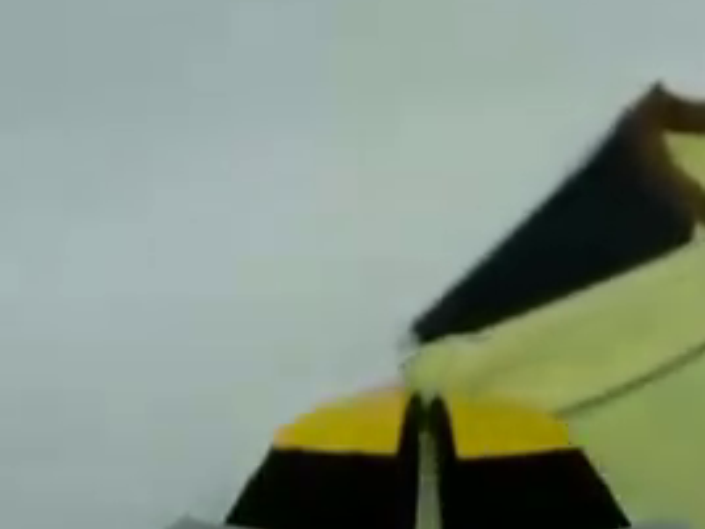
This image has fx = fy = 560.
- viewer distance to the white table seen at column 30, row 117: 14.2 centimeters.
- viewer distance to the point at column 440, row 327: 15.2 centimeters.
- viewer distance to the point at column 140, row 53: 15.5 centimeters.
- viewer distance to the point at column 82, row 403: 12.8 centimeters.
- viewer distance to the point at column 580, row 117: 18.8 centimeters.
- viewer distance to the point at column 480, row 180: 17.1 centimeters.
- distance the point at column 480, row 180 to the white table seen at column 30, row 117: 14.0 centimeters.
